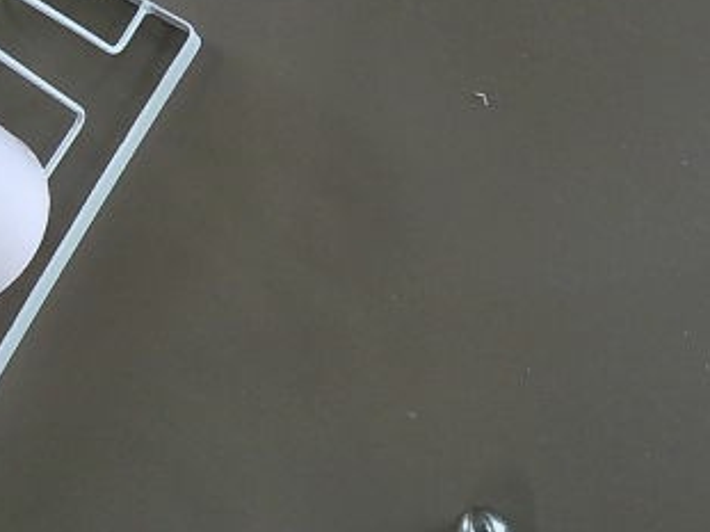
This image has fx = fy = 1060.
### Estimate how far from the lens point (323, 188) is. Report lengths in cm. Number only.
46.0

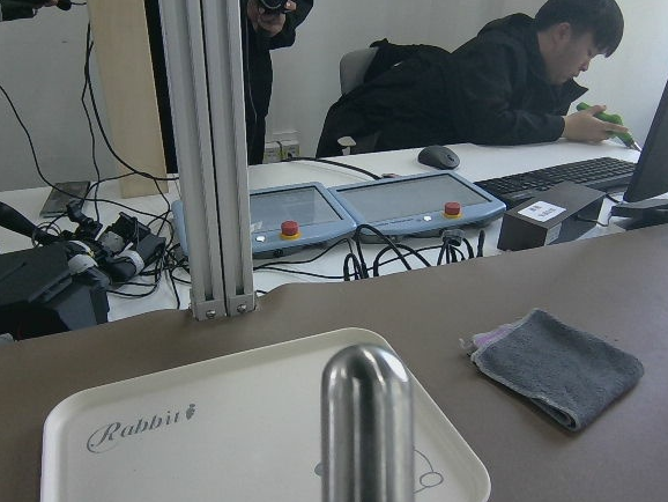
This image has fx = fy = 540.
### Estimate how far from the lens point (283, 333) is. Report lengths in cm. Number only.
55.0

